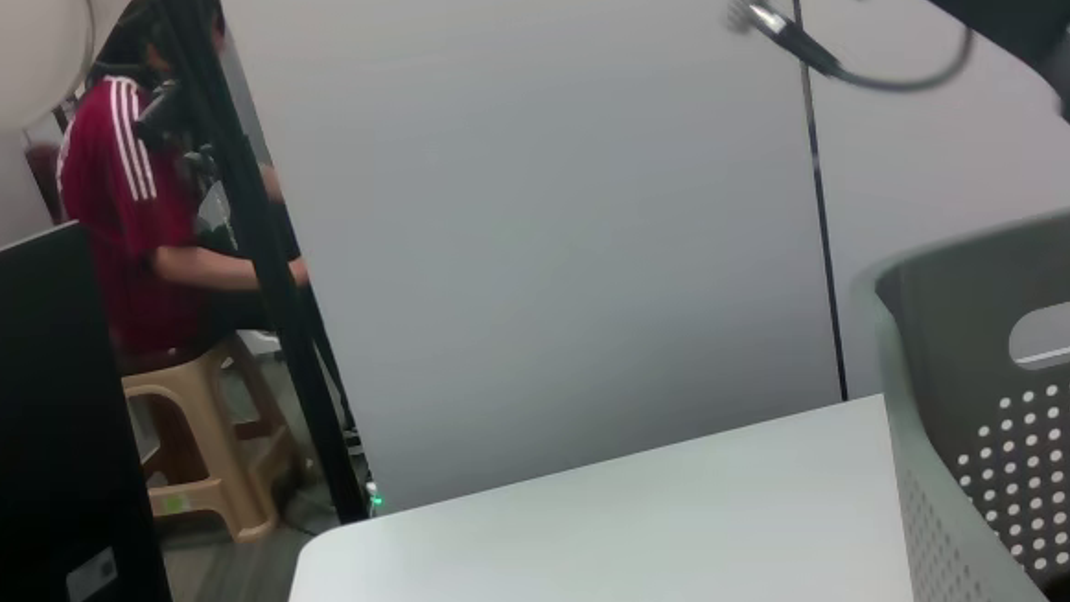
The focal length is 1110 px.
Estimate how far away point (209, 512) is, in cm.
261.4
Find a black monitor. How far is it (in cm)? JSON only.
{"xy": [35, 586], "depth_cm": 82.1}
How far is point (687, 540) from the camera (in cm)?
65.9
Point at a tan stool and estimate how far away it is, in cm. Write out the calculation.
Position in the image: (231, 488)
Edges: (180, 363), (248, 540)
Size in the image = sqrt((248 - 180)^2 + (540 - 363)^2) = 190 px
Physical size ≈ 41.5 cm
Depth = focal length * physical size / size in the image = 1110 * 41.5 / 190 = 242.4 cm
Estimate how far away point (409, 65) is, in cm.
76.1
